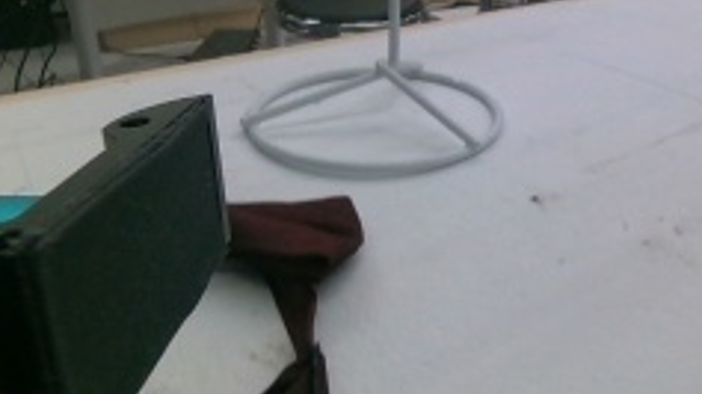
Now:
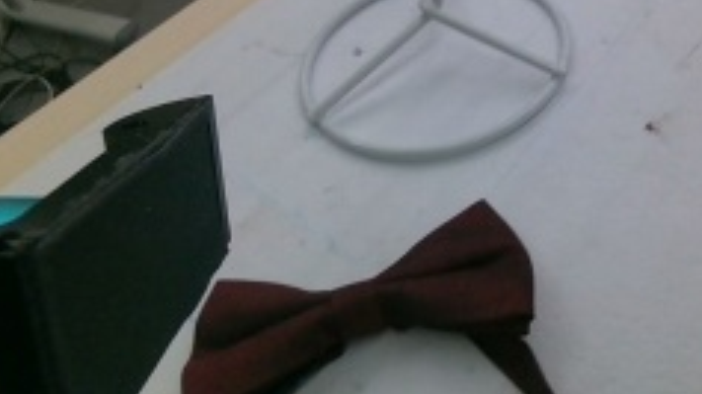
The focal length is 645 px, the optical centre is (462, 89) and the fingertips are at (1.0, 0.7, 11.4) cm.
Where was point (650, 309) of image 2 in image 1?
[453, 314]
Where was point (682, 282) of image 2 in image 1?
[497, 305]
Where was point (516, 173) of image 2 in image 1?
[394, 198]
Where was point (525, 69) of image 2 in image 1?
[448, 138]
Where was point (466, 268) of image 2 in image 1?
[299, 223]
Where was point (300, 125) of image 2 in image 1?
[235, 130]
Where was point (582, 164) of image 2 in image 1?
[457, 206]
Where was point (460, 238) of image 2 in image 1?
[309, 210]
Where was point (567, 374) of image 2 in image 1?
[341, 339]
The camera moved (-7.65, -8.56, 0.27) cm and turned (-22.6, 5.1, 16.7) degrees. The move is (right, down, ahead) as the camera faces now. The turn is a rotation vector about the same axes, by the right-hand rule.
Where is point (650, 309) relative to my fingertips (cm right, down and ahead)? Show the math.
Same point in image 1: (453, 314)
Lens distortion: small
Corrected for the turn = (453, 314) rotated by (22.6, -5.1, -16.7) degrees = (423, 56)
Shift in y = 56 - 309 = -253 px
Pixels from centre = 56 - 89 = -33 px
Depth = (focal length · move down - pixels from centre · move ahead) / shift = (645 · (-8.56) - (-33) · 0.27) / (-253) = (-5521.2 - (-8.91)) / (-253) = -5512.29 / (-253) = 21.8 cm
Right of the camera = (x - centre x) · depth / focal length = (650 - 462) · 21.8 / 645 = 6.4 cm
Down from the camera = (y - centre y) · depth / focal length = (309 - 89) · 21.8 / 645 = 7.4 cm
From the fingertips = (right, down, depth) - fingertips = (6.4, 7.4, 21.8) - (1.0, 0.7, 11.4) = (5.4, 6.7, 10.4) cm
Between the fingers? no
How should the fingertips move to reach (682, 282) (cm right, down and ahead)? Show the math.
Same point in image 1: (497, 305)
Lens distortion: small
Corrected for the turn = (497, 305) rotated by (22.6, -5.1, -16.7) degrees = (461, 36)
Shift in y = 36 - 282 = -246 px
Pixels from centre = 36 - 89 = -53 px
Depth = (focal length · move down - pixels from centre · move ahead) / shift = (645 · (-8.56) - (-53) · 0.27) / (-246) = (-5521.2 - (-14.31)) / (-246) = -5506.89 / (-246) = 22.4 cm
Right of the camera = (x - centre x) · depth / focal length = (682 - 462) · 22.4 / 645 = 7.6 cm
Down from the camera = (y - centre y) · depth / focal length = (282 - 89) · 22.4 / 645 = 6.7 cm
From the fingertips = (right, down, depth) - fingertips = (7.6, 6.7, 22.4) - (1.0, 0.7, 11.4) = (6.6, 6.0, 11.0) cm
Between the fingers? no
